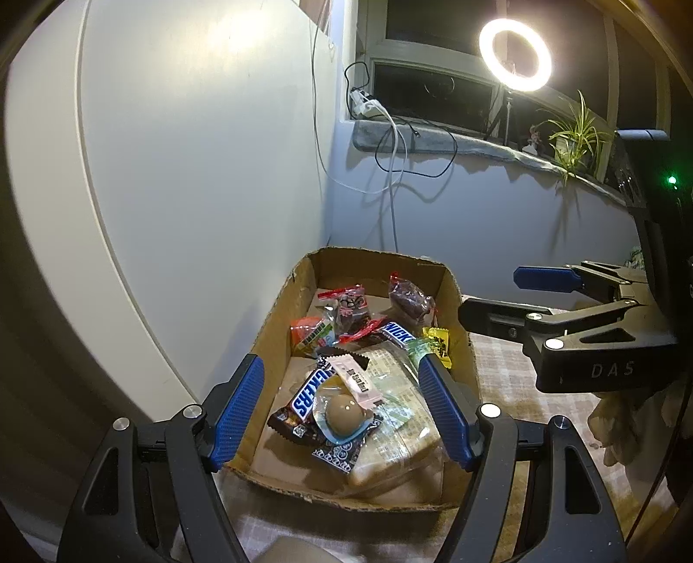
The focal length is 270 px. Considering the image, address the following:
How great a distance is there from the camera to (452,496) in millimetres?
137

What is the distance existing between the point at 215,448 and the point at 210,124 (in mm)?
193

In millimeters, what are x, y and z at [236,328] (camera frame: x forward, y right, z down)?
(248, -109, 47)

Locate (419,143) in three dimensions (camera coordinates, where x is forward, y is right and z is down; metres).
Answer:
(0.582, 0.181, -0.342)

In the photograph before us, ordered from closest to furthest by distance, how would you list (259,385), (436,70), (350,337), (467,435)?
(467,435), (259,385), (350,337), (436,70)

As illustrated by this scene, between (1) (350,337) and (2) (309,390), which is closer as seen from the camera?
(2) (309,390)

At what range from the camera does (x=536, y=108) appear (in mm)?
904

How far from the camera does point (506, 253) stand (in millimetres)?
710

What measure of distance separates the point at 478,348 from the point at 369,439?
0.612 feet

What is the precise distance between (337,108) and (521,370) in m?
0.651

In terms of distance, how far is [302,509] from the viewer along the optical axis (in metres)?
0.141

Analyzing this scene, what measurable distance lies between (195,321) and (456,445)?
182 millimetres

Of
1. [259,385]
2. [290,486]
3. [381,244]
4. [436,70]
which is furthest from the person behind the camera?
[436,70]

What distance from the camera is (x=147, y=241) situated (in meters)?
0.116

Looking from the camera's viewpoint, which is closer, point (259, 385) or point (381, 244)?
point (259, 385)

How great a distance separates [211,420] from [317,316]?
233 millimetres

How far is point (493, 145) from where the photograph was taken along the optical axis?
0.550 metres

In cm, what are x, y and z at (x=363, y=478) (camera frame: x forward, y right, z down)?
(13.8, 1.1, 12.7)

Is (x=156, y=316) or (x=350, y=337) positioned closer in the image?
(x=156, y=316)

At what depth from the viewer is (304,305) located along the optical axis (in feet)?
0.989

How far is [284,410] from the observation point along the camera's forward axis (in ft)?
0.564

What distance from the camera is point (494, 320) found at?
114mm
